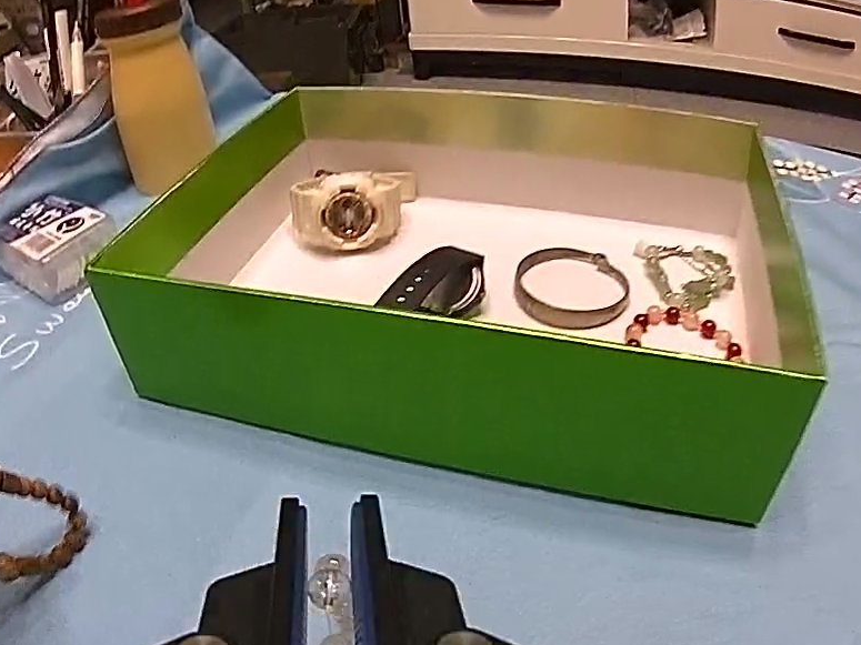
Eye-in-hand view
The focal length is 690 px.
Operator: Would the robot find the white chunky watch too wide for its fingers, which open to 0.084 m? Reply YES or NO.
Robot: NO
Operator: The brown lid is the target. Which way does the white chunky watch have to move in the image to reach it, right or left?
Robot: left
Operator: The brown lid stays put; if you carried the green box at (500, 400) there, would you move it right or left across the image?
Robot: left
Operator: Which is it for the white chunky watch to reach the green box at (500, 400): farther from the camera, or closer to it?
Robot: closer
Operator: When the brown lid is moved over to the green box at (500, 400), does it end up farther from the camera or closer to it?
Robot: closer
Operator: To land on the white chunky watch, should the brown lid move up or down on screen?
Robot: down
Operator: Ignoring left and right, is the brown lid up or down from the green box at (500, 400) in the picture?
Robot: up
